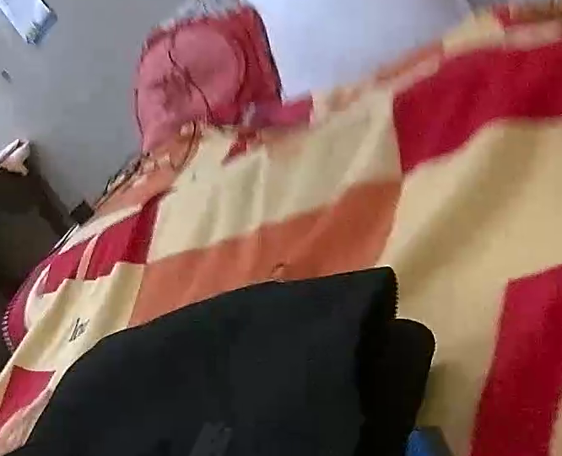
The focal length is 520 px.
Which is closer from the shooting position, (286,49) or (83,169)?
(286,49)

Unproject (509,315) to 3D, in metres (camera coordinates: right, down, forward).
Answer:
(0.091, 0.033, 0.192)

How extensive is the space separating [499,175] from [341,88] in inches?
23.27

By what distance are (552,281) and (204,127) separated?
84.0 centimetres

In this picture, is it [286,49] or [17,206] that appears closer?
[286,49]

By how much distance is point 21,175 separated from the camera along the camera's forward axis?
6.230 feet

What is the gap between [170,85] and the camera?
1.06 meters

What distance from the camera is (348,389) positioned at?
15.0 centimetres

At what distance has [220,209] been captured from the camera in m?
0.41

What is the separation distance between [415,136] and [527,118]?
0.239 ft

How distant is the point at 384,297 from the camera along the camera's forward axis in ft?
0.56

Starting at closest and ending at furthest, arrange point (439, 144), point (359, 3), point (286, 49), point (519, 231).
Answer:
point (519, 231)
point (439, 144)
point (359, 3)
point (286, 49)

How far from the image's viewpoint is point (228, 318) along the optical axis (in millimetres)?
199

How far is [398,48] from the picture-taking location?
780 mm

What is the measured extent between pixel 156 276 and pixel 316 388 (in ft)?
0.95

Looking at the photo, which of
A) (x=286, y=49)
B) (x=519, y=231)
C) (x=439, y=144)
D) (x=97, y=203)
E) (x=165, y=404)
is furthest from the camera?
(x=97, y=203)

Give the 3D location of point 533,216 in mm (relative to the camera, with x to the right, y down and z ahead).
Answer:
(119, -8, 226)

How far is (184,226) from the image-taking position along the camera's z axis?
16.92 inches

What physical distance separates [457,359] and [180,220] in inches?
11.70

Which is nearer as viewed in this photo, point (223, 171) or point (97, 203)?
point (223, 171)

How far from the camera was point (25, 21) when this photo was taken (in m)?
1.60

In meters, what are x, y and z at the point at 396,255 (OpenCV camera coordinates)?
(0.057, 0.013, 0.254)

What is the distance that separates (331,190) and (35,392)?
33.2cm
